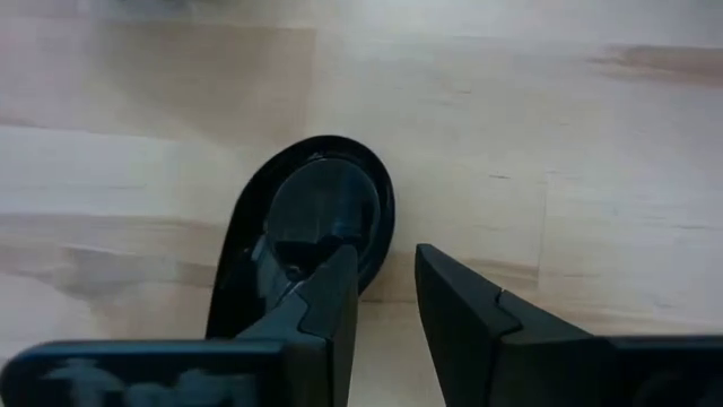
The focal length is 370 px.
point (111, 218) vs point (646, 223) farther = point (111, 218)
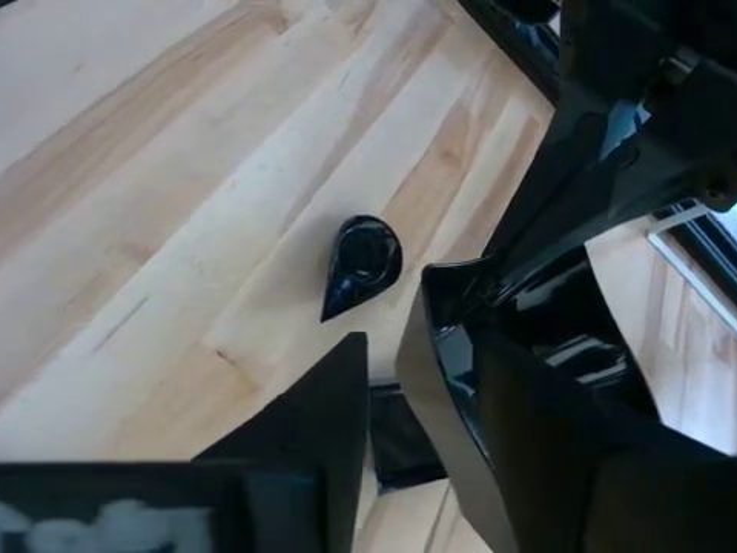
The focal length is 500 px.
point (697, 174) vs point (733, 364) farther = point (733, 364)
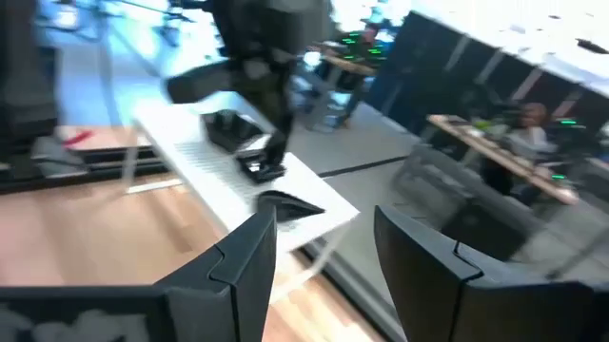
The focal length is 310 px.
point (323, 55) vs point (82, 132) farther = point (323, 55)
